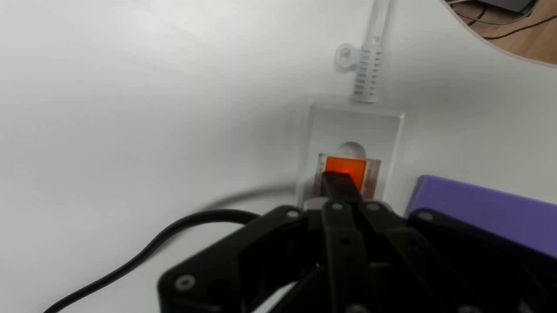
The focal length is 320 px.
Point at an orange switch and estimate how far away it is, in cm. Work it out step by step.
Location: (343, 165)
Edge pixels: (325, 169), (364, 175)
Size in the image = sqrt((364 - 325)**2 + (175 - 169)**2) = 39 px
Physical size ~ 2.1 cm
Distance from the camera = focal length * physical size / size in the image = 320 * 2.1 / 39 = 17.2 cm
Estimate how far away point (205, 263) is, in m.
0.093
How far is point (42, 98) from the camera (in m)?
0.205
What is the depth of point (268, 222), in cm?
11.5
